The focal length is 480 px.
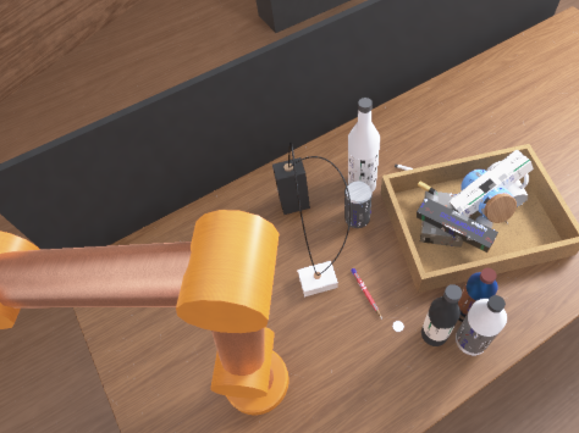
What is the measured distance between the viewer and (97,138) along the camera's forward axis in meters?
1.094

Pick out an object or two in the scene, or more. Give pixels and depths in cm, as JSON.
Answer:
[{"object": "box", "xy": [457, 225], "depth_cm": 109.9}, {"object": "bottle", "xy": [481, 325], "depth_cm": 89.2}]

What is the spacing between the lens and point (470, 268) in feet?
3.457

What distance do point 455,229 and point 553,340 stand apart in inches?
41.13

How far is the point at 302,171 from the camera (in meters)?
1.141

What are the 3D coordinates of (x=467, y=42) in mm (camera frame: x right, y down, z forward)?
(586, -574, 1546)

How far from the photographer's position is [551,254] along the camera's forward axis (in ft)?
3.542

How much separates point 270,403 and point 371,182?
592 mm

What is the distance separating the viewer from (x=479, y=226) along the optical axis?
3.559ft

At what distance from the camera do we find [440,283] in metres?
1.089

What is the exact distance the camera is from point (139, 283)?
0.577 meters

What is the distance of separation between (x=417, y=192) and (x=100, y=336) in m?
0.856

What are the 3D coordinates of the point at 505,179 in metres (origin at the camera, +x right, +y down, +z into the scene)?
(0.504, -0.086, 1.087)

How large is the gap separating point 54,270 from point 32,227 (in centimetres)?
63.4

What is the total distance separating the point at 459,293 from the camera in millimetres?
857
